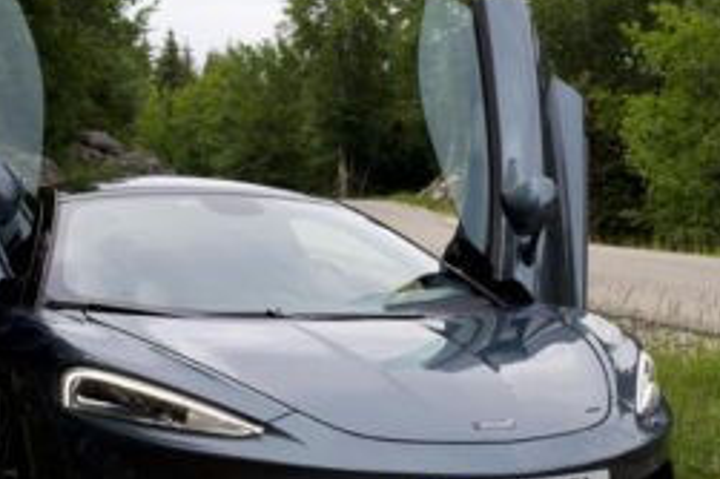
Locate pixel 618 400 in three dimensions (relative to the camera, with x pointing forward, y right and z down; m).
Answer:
(3.62, 0.67, 0.42)

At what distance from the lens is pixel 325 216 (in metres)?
4.72

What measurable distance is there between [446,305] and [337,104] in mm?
58995

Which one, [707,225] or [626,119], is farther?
[626,119]

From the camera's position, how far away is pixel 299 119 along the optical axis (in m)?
69.5

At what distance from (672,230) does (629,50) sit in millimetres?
14658

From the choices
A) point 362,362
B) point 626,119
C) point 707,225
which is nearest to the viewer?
point 362,362

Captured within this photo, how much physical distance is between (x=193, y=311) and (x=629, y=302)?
793 cm

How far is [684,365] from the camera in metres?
7.36

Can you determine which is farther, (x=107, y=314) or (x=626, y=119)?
(x=626, y=119)

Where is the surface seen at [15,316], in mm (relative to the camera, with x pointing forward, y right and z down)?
(3965, -948, 215)

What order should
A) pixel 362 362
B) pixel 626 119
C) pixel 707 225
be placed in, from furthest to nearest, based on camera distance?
pixel 626 119
pixel 707 225
pixel 362 362

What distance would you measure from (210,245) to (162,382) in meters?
1.03

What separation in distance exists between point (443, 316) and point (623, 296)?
7.97 m

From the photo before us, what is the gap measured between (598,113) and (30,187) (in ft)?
143

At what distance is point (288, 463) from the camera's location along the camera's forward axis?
121 inches

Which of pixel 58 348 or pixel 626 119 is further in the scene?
pixel 626 119

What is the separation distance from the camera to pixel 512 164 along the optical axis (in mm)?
4850

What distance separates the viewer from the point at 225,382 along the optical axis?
333 centimetres

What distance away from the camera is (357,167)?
63.0 metres

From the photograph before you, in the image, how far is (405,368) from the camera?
3.57m

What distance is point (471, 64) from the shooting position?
5.09 metres

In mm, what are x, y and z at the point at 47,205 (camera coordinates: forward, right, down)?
(4564, -992, -109)
